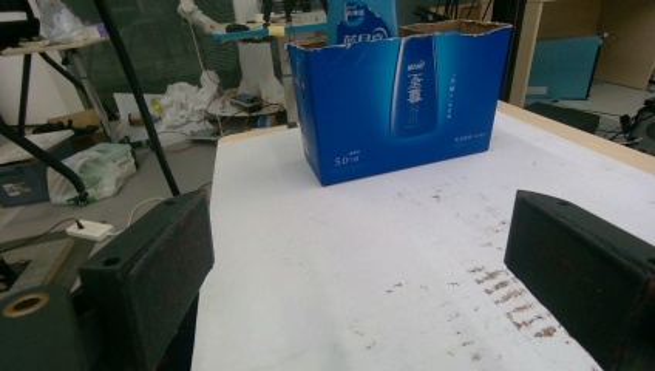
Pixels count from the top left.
Query: Quick check: how far is point (479, 262) from point (589, 27) in metres?
Result: About 3.62 meters
Query: Does the gap between the lens and point (479, 262) exceed 0.55 meters?
Result: No
Query: Point (286, 280) or point (226, 104): which one is nearer the camera?
Result: Point (286, 280)
